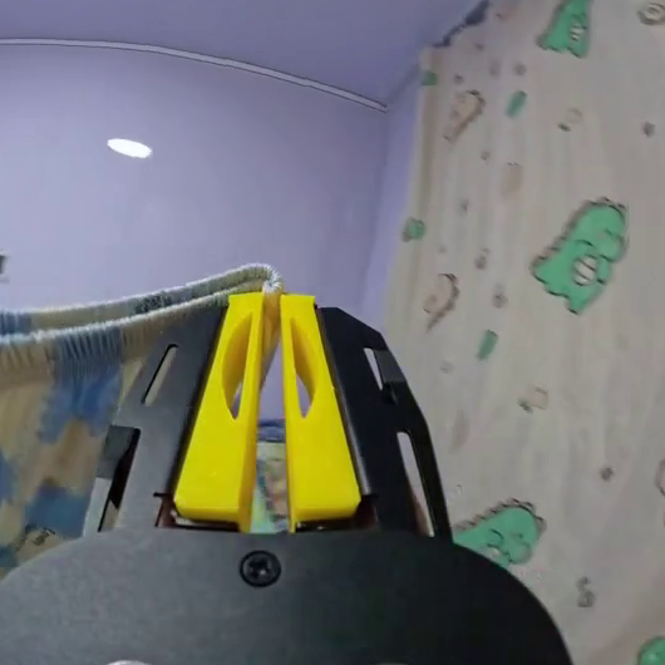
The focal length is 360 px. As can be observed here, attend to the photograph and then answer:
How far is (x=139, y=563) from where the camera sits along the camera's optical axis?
4.3 centimetres

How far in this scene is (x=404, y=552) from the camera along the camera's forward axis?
2.06 inches

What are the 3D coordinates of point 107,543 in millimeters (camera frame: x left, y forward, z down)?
(34, 44, 35)

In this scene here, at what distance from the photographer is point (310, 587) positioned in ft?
0.152

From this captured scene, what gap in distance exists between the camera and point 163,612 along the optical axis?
39 millimetres

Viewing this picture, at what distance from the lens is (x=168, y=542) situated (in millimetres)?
47

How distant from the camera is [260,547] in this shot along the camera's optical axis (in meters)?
0.050

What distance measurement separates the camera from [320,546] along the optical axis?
0.052 m

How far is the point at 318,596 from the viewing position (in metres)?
0.046

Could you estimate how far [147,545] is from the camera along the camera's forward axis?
0.046 m
